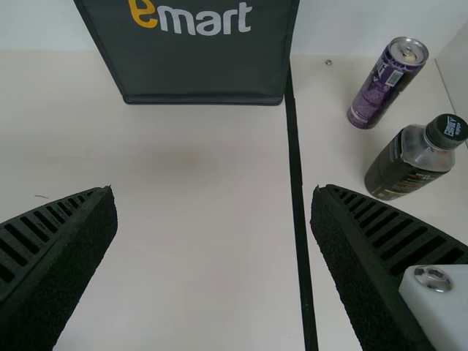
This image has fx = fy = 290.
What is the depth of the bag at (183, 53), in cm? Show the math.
Physical span ≈ 27.8 cm
Endpoints: (100, 53), (289, 53)
Span in pixels = 289 − 100 = 189 px
Distance from the camera = focal length × physical span ÷ span in pixels = 290 × 27.8 ÷ 189 = 42.7 cm
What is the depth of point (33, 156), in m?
0.482
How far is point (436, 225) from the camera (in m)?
0.445
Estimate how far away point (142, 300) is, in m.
0.392
